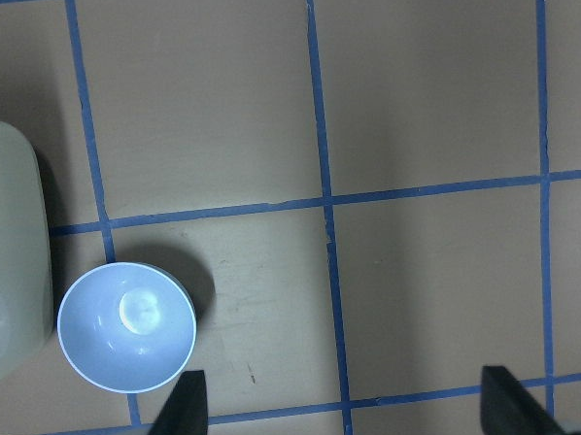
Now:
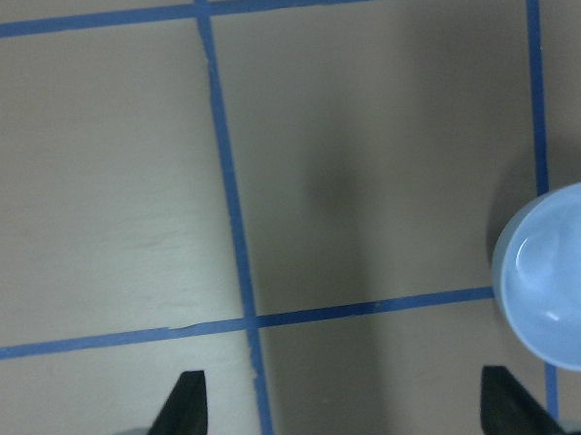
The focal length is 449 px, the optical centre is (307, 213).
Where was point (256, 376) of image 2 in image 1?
[329, 241]
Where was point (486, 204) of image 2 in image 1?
[501, 117]
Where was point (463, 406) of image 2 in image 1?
[481, 269]
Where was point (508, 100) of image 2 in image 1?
[519, 39]
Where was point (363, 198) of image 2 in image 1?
[412, 110]
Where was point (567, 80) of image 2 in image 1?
[563, 25]
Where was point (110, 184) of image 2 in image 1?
[231, 96]
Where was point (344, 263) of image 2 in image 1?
[396, 158]
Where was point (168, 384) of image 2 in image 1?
[266, 245]
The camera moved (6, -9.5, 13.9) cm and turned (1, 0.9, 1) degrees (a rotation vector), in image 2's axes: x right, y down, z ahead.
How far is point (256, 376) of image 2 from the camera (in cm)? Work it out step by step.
Match in image 1: (329, 241)
Lens distortion: small
Without the rotation = (329, 241) rotated by (-1, -0.9, -1) degrees = (323, 249)
Parallax in y = 249 - 376 = -127 px
Pixels from centre = 249 - 213 = 36 px
Depth = (focal length * move down - pixels from centre * move ahead) / parallax = (449 * (-9.5) - 36 * 13.9) / (-127) = (-4265.5 - 500.4) / (-127) = -4765.9 / (-127) = 37.5 cm
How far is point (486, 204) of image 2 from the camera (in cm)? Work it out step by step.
Match in image 1: (501, 117)
Lens distortion: small
Without the rotation = (501, 117) rotated by (-1, -0.9, -1) degrees = (490, 122)
Parallax in y = 122 - 204 = -82 px
Pixels from centre = 122 - 213 = -91 px
Depth = (focal length * move down - pixels from centre * move ahead) / parallax = (449 * (-9.5) - (-91) * 13.9) / (-82) = (-4265.5 - (-1264.9)) / (-82) = -3000.6 / (-82) = 36.6 cm
